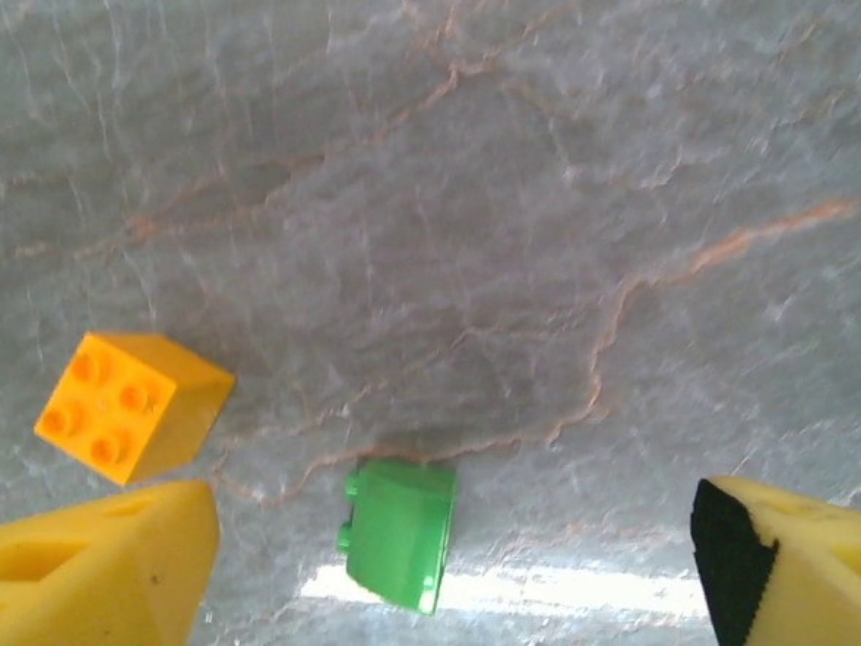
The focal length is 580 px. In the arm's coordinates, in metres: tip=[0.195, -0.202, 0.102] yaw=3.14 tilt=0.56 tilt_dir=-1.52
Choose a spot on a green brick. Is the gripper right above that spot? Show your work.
Green brick: pixel (401, 529)
Going straight down, the gripper lands at: (457, 435)
Gap right in the picture ≈ -0.015 m
Gap up in the picture ≈ -0.022 m
Picture right, in the arm's axes = (cos(yaw), sin(yaw)) = (cos(3.14), sin(3.14)) = (-1.000, 0.002)
Picture up, in the arm's axes = (-sin(yaw), cos(yaw)) = (-0.002, -1.000)
Move = gap right * picture right + gap up * picture up = -0.015 * (-1.000, 0.002) + (-0.022) * (-0.002, -1.000) = (0.015, 0.022) m
New position = tip + move = (0.195, -0.202) + (0.015, 0.022) = (0.210, -0.180) m
Distance to move = sqrt(0.015^2 + 0.022^2) = 0.027 m
Lined up (within 0.02 m)? 0.027 >= 0.02, so no
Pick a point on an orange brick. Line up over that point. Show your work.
Orange brick: pixel (130, 405)
Going straight down, the gripper lands at: (457, 435)
Gap right in the picture ≈ -0.088 m
Gap up in the picture ≈ 0.013 m
Picture right, in the arm's axes = (cos(yaw), sin(yaw)) = (cos(3.14), sin(3.14)) = (-1.000, 0.002)
Picture up, in the arm's axes = (-sin(yaw), cos(yaw)) = (-0.002, -1.000)
Move = gap right * picture right + gap up * picture up = -0.088 * (-1.000, 0.002) + 0.013 * (-0.002, -1.000) = (0.088, -0.013) m
New position = tip + move = (0.195, -0.202) + (0.088, -0.013) = (0.283, -0.215) m
Distance to move = sqrt(0.088^2 + (-0.013)^2) = 0.089 m
Lined up before moving (within 0.02 m)? 0.089 >= 0.02, so no
